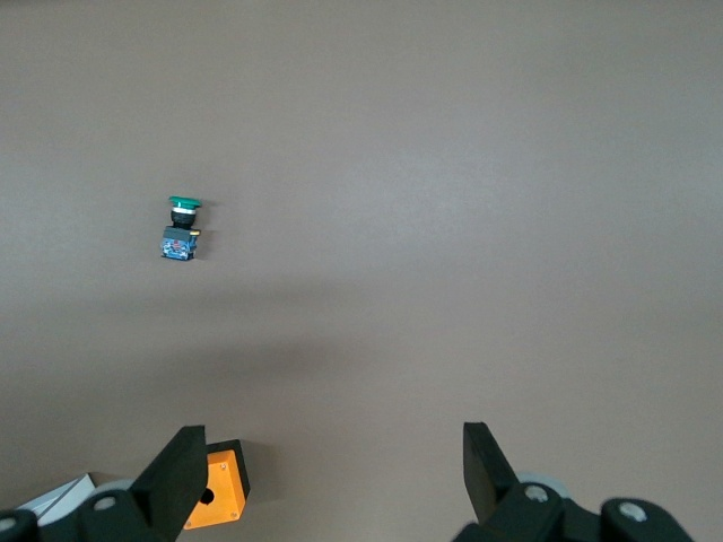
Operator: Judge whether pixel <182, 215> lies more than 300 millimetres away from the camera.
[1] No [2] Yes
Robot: [2] Yes
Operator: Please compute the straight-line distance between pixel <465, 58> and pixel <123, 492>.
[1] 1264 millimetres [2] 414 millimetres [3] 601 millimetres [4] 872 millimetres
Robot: [3] 601 millimetres
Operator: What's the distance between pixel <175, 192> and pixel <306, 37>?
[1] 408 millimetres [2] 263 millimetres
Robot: [2] 263 millimetres
